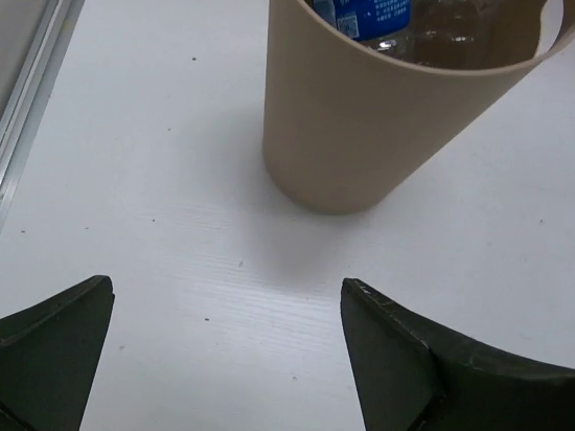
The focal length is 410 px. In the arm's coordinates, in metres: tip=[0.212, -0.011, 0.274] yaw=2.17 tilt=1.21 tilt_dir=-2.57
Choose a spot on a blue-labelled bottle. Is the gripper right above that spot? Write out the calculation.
Blue-labelled bottle: at (370, 14)
Where the gripper would land: (216, 345)
Gap right in the picture ~ 0.092 m
Gap up in the picture ~ 0.190 m
Picture right, in the arm's axes = (cos(yaw), sin(yaw)) = (cos(2.17), sin(2.17)) = (-0.564, 0.826)
Picture up, in the arm's axes = (-sin(yaw), cos(yaw)) = (-0.826, -0.564)
Move = gap right * picture right + gap up * picture up = 0.092 * (-0.564, 0.826) + 0.190 * (-0.826, -0.564) = (-0.209, -0.031) m
Goal = tip + move = (0.212, -0.011) + (-0.209, -0.031) = (0.003, -0.042) m
Length of the move = sqrt((-0.209)**2 + (-0.031)**2) = 0.211 m
Lined up (within 0.02 m)? 0.211 >= 0.02, so no
